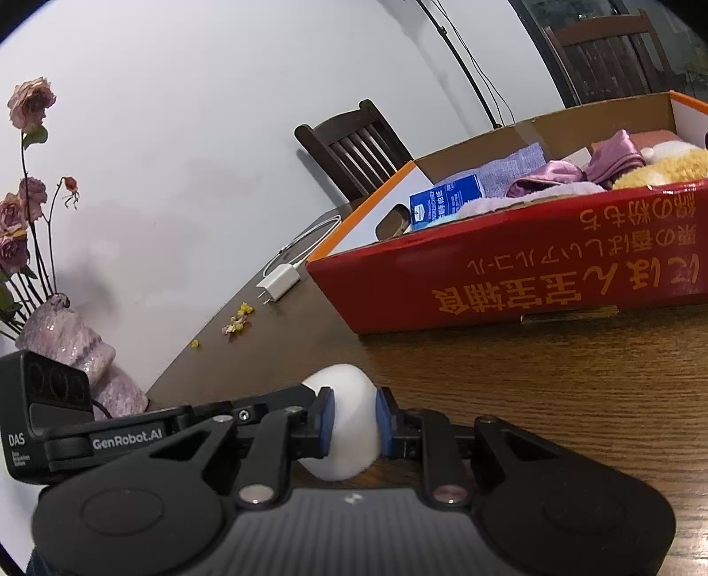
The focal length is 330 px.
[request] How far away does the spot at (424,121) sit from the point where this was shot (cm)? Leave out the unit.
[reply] 126.1
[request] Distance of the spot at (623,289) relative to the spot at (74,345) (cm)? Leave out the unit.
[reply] 58.3
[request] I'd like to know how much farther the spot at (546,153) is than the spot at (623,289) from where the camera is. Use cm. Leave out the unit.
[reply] 14.8
